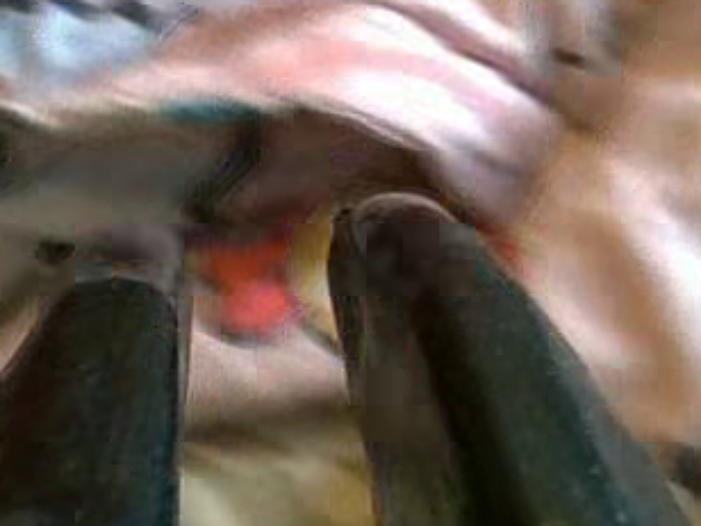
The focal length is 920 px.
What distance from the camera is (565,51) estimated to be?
313mm

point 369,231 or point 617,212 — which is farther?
point 617,212

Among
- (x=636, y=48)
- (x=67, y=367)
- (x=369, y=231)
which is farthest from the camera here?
(x=636, y=48)

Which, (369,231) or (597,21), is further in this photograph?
(597,21)

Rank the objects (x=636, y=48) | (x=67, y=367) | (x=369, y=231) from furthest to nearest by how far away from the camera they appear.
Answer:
(x=636, y=48) > (x=369, y=231) > (x=67, y=367)

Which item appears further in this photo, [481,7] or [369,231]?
[481,7]

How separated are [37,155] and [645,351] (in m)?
0.186

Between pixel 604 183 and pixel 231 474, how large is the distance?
0.458ft

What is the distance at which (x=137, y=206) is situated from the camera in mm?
292

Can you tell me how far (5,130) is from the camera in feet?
0.890

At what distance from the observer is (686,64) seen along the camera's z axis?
0.937 ft

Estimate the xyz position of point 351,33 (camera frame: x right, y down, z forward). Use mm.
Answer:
(-1, -71, 283)

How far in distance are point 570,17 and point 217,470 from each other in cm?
18.9

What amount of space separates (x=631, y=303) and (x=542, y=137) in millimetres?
71

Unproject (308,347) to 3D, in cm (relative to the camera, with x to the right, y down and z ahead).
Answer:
(-1.4, 2.6, 27.7)

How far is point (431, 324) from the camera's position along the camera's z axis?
0.235ft

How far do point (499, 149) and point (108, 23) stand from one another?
0.161 meters

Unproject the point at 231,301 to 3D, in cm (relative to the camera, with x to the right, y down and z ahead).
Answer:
(-3.8, 1.2, 28.1)

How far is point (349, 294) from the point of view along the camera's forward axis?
0.099 metres

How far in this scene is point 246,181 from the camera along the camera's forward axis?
0.291m

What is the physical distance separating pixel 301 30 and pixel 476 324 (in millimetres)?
228

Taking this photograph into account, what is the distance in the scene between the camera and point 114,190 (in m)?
0.288

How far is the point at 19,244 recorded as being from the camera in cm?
29.1
